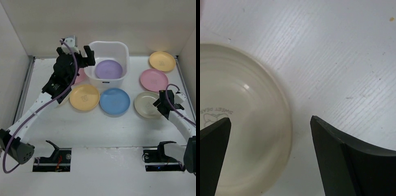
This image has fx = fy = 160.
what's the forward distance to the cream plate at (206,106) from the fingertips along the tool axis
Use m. 0.045 metres
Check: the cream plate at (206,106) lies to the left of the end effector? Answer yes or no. Yes
